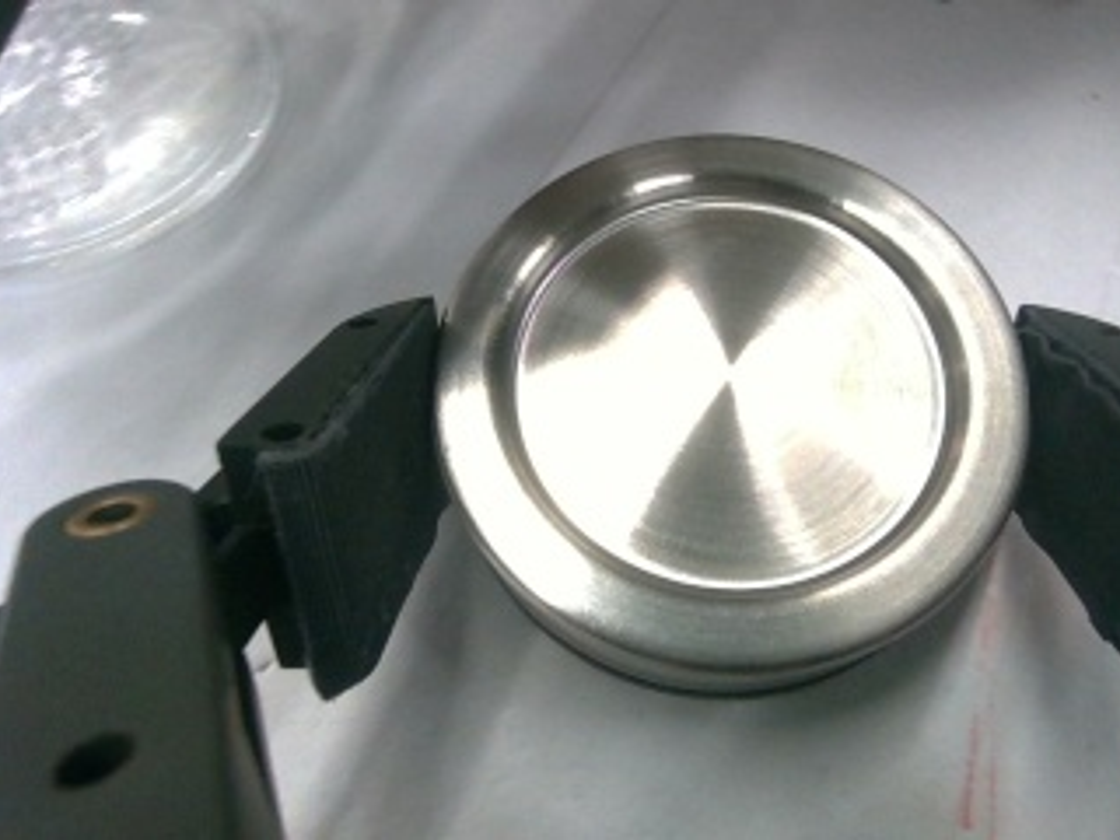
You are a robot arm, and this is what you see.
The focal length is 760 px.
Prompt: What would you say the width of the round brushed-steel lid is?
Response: 6.5 cm

